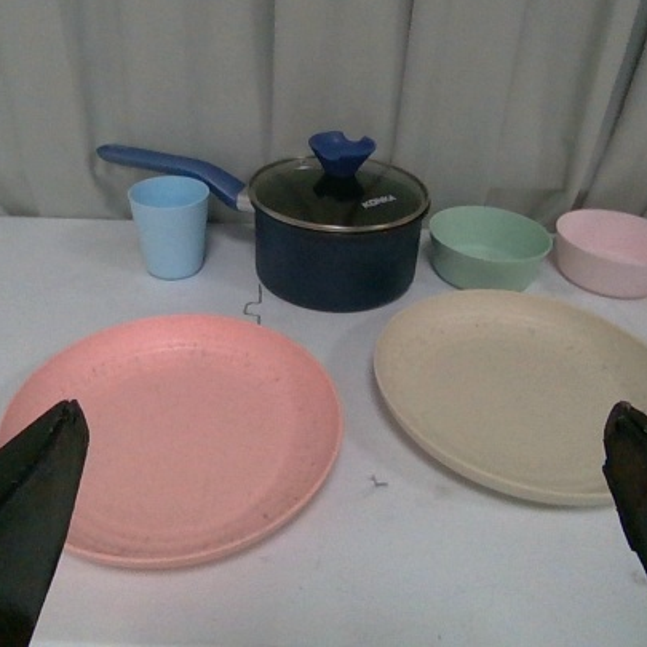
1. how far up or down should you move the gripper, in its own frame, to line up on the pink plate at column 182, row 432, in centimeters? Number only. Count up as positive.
-25.0
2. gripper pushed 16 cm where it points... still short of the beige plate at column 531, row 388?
Yes
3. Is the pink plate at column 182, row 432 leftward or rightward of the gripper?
left
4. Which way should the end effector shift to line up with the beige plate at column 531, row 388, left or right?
right
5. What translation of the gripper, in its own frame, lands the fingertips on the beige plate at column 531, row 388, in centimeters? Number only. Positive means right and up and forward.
[18.8, -25.1, 29.9]
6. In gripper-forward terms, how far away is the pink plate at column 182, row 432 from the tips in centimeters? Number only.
25.4
